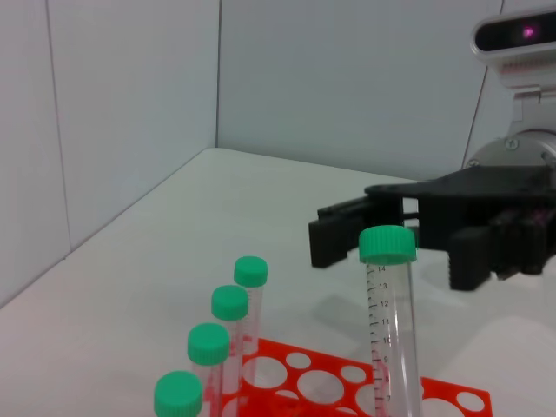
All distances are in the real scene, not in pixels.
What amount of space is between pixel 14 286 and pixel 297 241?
284 millimetres

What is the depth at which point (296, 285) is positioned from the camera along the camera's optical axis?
51.4 centimetres

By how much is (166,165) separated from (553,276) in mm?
476

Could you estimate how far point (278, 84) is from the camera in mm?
784

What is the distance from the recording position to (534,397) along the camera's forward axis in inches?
16.04

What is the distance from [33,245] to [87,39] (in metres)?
0.188

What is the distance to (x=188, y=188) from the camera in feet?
2.261

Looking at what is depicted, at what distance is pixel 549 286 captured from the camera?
1.825 feet

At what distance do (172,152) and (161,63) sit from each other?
128mm

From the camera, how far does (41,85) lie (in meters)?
0.430

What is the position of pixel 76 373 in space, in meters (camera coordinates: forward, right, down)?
(0.388, -0.142, 0.118)

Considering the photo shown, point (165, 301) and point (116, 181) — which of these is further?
point (116, 181)

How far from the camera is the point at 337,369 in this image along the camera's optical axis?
0.342 metres

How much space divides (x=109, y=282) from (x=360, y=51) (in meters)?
0.466

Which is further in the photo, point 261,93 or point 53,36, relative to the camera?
point 261,93

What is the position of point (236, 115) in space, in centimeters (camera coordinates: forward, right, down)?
(82.2, -5.5, -14.8)

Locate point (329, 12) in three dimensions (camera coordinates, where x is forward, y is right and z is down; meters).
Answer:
(0.724, 0.078, -0.270)

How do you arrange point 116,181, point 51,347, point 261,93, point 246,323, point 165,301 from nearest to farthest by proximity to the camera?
point 246,323, point 51,347, point 165,301, point 116,181, point 261,93

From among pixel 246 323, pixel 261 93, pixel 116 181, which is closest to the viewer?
pixel 246 323

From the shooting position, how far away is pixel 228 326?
0.958 ft

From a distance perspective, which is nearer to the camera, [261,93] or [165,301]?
[165,301]

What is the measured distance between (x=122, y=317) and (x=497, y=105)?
56.0 cm

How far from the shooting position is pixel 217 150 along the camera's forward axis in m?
0.830
